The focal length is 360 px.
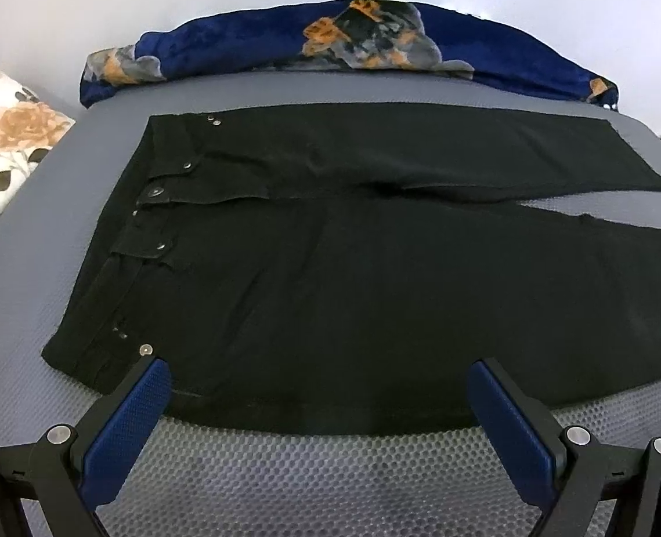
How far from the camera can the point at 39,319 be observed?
24.6 cm

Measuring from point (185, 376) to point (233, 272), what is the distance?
89 mm

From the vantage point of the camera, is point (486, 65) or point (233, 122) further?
point (486, 65)

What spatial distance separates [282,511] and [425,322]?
6.34 inches

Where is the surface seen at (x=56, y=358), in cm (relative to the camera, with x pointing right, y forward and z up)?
(-21.3, 21.4, -7.3)

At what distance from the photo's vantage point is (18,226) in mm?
318

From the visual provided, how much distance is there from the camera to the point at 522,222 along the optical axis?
31.4 cm

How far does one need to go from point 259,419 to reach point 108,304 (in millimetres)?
154

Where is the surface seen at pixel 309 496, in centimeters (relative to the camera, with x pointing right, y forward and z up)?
(-1.1, 18.2, -13.6)

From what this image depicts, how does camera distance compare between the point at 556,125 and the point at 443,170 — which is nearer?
the point at 443,170

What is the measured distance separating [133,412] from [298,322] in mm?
170

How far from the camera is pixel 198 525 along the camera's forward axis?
166mm

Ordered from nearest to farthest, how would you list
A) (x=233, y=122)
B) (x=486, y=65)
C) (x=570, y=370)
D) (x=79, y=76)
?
(x=570, y=370)
(x=233, y=122)
(x=486, y=65)
(x=79, y=76)

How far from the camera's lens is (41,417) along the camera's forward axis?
19.3 cm

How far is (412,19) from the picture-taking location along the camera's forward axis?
18.18 inches

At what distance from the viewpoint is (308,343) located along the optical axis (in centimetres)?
24.0

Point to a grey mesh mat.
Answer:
(316, 500)

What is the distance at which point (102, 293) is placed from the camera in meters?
0.254

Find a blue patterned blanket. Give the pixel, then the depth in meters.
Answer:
[346, 42], 0.486 meters
